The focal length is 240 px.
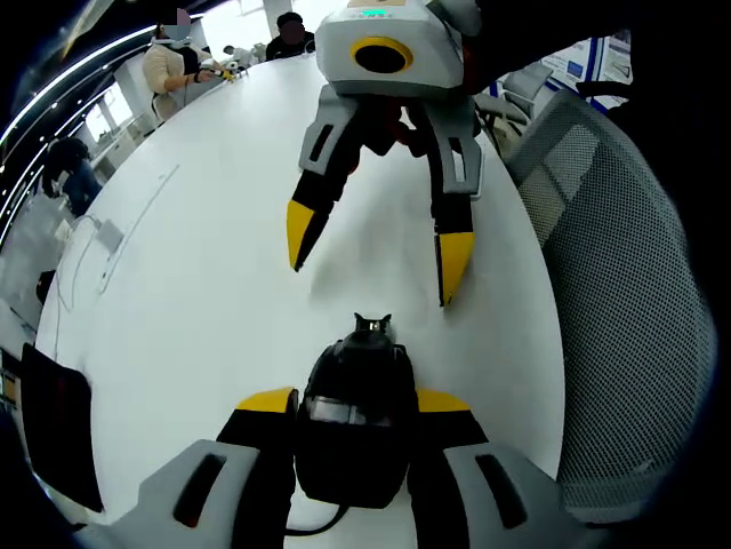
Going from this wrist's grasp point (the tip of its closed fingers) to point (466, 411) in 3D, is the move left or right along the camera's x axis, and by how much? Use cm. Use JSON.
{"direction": "right", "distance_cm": 3.9}

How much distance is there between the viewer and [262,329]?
0.181 metres

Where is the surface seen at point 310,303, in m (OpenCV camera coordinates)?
(-0.040, 0.020, 0.190)

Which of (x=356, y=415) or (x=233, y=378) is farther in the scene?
(x=233, y=378)

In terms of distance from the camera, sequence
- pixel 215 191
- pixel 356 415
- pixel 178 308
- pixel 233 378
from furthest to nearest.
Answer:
pixel 215 191
pixel 178 308
pixel 233 378
pixel 356 415

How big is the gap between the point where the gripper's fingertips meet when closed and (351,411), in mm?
44

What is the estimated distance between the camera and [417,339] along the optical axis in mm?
171

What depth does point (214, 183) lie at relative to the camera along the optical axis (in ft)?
0.966

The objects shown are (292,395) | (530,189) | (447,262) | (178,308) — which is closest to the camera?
(292,395)

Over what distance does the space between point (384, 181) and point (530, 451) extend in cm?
30.3

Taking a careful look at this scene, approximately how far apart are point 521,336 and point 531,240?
110 mm

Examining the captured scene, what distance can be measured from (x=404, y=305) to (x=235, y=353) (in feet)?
0.466

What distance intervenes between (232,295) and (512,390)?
24.9 centimetres

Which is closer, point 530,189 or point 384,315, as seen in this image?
point 384,315

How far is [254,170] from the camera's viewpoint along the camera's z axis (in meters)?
0.294

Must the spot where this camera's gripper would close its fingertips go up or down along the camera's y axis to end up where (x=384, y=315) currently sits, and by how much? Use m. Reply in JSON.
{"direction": "up", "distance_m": 0.031}

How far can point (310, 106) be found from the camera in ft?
1.334

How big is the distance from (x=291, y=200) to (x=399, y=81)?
0.340 ft

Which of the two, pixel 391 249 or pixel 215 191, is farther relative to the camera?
pixel 215 191

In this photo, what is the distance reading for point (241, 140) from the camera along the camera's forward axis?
14.16 inches

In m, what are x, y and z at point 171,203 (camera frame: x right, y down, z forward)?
(-0.305, -0.122, 0.290)

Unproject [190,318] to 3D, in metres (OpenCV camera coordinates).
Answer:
(-0.164, 0.038, 0.189)

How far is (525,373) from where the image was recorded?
149 mm

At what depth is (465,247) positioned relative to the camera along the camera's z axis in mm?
135

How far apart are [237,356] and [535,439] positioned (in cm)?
25.2

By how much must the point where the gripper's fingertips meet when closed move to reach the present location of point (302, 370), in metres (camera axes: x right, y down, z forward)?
(-0.046, 0.008, 0.049)

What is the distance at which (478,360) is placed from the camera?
0.160 m
